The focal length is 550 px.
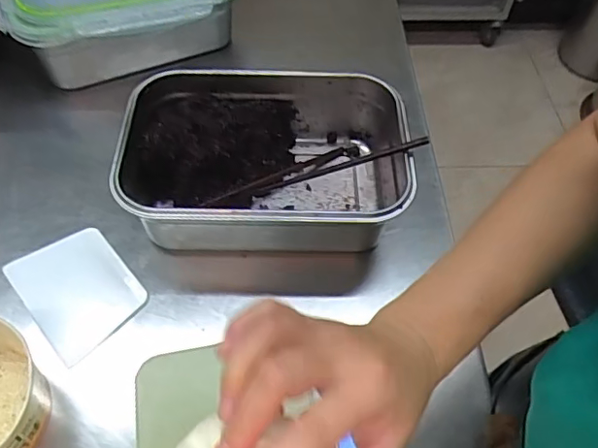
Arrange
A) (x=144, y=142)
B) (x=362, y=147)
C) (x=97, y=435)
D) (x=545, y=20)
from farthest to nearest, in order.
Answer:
1. (x=545, y=20)
2. (x=362, y=147)
3. (x=144, y=142)
4. (x=97, y=435)

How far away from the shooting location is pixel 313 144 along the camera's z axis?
2.144 feet

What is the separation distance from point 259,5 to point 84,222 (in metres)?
0.463

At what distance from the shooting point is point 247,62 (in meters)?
0.823

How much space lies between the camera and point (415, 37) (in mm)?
2167

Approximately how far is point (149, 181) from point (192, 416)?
0.838 ft

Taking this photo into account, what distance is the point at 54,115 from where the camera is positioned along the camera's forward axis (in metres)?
0.695

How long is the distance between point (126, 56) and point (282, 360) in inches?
23.22

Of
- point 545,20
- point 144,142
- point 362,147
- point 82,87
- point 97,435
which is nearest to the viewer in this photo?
point 97,435

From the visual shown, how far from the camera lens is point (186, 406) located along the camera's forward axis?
44.2cm

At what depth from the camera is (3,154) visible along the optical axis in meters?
0.641

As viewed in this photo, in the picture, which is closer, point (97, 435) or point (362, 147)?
point (97, 435)

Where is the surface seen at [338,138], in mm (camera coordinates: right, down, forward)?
(47, -102, 651)

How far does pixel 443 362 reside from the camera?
0.317 metres

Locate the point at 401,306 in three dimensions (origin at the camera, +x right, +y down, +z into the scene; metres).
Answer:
(0.064, 0.052, 0.340)

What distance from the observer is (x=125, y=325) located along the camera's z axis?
1.702 feet

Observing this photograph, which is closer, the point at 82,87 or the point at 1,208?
the point at 1,208

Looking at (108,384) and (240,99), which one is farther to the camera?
(240,99)

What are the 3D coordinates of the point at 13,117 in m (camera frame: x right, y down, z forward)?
(-0.364, -0.135, 0.695)

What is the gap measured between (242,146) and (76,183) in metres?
0.197

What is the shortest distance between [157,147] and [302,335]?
0.358 metres

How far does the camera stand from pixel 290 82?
595 mm

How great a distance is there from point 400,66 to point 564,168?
769 millimetres
